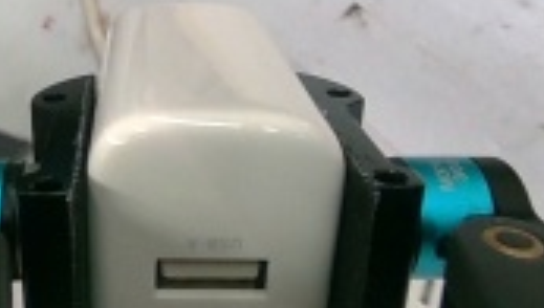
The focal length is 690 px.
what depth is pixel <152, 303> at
~8.4 cm
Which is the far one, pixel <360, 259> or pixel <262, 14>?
pixel <262, 14>
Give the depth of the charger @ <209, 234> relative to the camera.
~8.1 cm
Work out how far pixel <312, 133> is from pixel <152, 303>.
~2.8 cm
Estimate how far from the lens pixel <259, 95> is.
~8.2 cm
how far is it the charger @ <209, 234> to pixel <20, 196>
~2.2 cm
